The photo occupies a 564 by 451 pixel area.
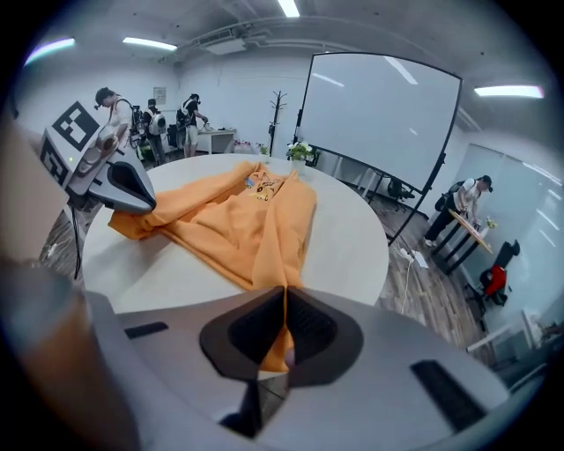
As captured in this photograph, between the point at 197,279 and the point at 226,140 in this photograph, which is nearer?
the point at 197,279

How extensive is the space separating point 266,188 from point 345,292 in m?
0.316

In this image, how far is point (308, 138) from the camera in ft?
3.682

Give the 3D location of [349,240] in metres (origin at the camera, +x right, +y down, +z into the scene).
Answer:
(0.145, 0.040, 0.291)

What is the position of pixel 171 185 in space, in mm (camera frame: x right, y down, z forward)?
(-387, -125, 353)

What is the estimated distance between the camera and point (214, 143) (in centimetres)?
326.9

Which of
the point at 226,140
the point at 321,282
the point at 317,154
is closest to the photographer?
the point at 321,282

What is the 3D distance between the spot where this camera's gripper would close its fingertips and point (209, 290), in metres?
0.111

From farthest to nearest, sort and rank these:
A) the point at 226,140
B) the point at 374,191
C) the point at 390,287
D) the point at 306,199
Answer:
the point at 226,140 > the point at 374,191 > the point at 390,287 > the point at 306,199

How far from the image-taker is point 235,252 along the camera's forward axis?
0.627 ft

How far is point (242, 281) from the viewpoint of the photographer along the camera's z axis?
0.165m

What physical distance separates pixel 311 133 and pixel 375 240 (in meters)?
1.166

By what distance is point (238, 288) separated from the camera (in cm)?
16.1

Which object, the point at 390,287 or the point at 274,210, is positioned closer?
the point at 274,210

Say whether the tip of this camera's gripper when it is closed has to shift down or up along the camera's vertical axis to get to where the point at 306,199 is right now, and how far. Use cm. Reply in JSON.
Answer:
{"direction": "up", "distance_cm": 11.4}

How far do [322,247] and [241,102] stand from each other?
395.7 centimetres

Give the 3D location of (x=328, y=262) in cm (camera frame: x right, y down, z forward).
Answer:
(7.5, 7.1, 23.0)

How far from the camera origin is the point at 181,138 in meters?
2.392

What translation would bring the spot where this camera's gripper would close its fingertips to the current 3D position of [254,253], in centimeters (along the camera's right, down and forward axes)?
(-4.3, -0.6, 9.2)

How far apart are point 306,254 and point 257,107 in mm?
3654

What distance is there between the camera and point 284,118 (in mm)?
2515

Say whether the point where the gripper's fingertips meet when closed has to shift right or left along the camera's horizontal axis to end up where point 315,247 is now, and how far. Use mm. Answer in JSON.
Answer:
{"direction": "right", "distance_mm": 64}

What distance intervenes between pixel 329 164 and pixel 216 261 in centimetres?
330.5

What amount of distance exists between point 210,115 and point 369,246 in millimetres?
4639

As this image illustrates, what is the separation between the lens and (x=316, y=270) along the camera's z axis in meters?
0.210

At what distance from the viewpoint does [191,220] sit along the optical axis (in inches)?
8.53

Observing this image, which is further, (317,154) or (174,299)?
(317,154)
